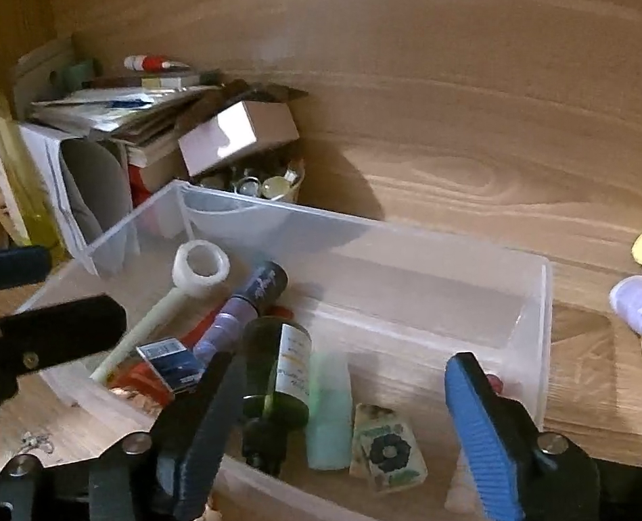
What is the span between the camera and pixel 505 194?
0.999ft

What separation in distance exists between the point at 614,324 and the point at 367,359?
18.8 centimetres

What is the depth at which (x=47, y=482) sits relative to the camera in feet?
0.210

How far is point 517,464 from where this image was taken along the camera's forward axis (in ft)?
0.220

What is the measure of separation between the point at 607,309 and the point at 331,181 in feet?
0.844

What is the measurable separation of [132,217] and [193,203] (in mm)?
51

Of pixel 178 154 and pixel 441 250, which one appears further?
pixel 178 154

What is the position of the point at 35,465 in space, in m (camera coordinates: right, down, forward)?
(-0.060, 0.042, 0.064)

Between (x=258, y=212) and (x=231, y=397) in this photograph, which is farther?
(x=258, y=212)

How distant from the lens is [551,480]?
0.204 ft

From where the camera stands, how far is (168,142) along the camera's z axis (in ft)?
1.043

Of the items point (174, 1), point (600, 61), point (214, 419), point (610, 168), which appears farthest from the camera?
point (174, 1)

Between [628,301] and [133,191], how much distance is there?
37.5 cm

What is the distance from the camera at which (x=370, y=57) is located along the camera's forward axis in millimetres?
289

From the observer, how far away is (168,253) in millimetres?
294

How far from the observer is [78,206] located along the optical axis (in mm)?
287

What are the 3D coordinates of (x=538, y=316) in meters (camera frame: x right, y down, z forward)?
(0.102, 0.027, 0.178)

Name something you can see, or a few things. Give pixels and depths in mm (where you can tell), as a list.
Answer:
- clear plastic bin (542, 297)
- small floral packet (388, 451): 176 mm
- dark blue Max staple box (170, 355): 222 mm
- pale green tube (330, 411): 205 mm
- dark green bottle (281, 364): 200 mm
